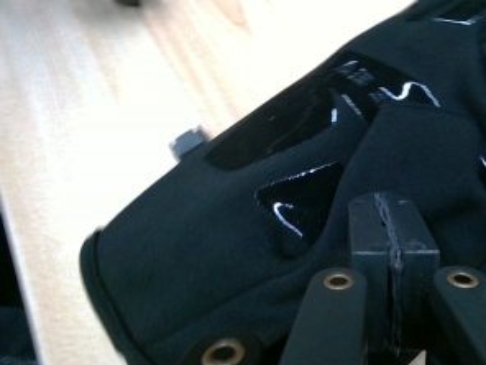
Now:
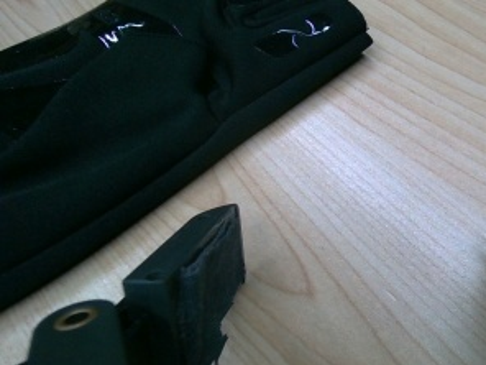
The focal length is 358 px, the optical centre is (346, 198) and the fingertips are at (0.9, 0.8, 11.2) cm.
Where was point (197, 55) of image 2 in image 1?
[472, 136]
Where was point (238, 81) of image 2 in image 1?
out of view
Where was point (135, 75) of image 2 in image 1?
[409, 159]
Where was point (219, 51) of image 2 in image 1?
out of view
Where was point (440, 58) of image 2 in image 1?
out of view
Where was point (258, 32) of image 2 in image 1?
out of view
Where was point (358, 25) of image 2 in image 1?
out of view
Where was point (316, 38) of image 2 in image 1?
out of view
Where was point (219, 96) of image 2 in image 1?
out of view
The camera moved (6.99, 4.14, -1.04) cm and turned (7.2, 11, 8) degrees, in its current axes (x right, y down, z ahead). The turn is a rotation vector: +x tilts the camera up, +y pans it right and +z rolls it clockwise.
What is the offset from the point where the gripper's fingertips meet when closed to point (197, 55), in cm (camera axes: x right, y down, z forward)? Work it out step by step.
Same point in image 1: (472, 136)
Lens distortion: small
With the camera's turn undone = (472, 136) rotated by (-7.2, -11, -8) degrees = (392, 172)
Disparity in x = 392 - 197 = 195 px
Pixels from centre = 392 - 346 = 46 px
Depth = (focal length * move right - pixels from centre * move ahead) / disparity = (358 * 6.99 - 46 * (-1.04)) / 195 = (2502.42 - (-47.84)) / 195 = 2550.26 / 195 = 13.1 cm
Right of the camera = (x - centre x) * depth / focal length = (197 - 346) * 13.1 / 358 = -5.5 cm
Down from the camera = (y - centre y) * depth / focal length = (55 - 198) * 13.1 / 358 = -5.2 cm
Offset = (right, down, depth) - fingertips = (-5.5, -5.2, 13.1) - (0.9, 0.8, 11.2) = (-6.4, -6.0, 1.9) cm
Between the fingers? no
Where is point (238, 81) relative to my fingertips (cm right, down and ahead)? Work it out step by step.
Same point in image 1: out of view, so can't triangulate
Depth by eye ~ 12.5 cm
Right of the camera = (x - centre x) * depth / focal length = (238 - 346) * 12.5 / 358 = -3.8 cm
Down from the camera = (y - centre y) * depth / focal length = (81 - 198) * 12.5 / 358 = -4.1 cm
Offset = (right, down, depth) - fingertips = (-3.8, -4.1, 12.5) - (0.9, 0.8, 11.2) = (-4.7, -4.9, 1.3) cm
Between the fingers? no
